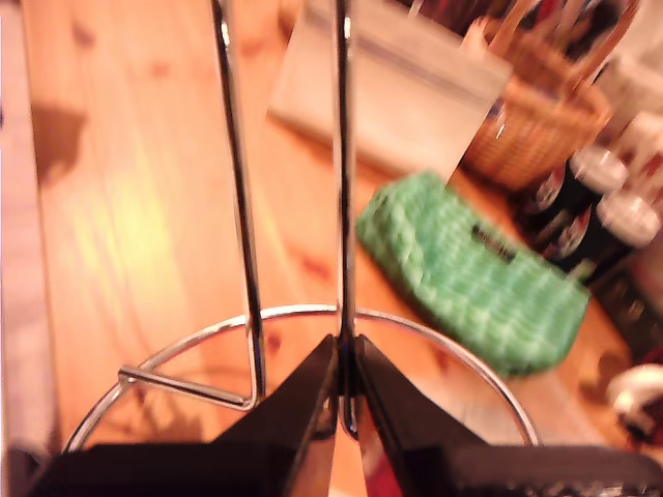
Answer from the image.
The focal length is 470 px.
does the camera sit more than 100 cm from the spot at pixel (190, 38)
no

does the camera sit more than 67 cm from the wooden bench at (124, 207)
no

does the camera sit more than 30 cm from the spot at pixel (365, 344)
no

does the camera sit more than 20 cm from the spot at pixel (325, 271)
yes

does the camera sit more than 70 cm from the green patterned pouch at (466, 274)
no

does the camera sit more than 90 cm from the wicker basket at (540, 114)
no

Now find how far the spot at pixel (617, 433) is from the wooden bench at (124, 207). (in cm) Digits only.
46.7

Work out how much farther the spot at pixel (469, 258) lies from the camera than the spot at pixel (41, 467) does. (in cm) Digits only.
20.6

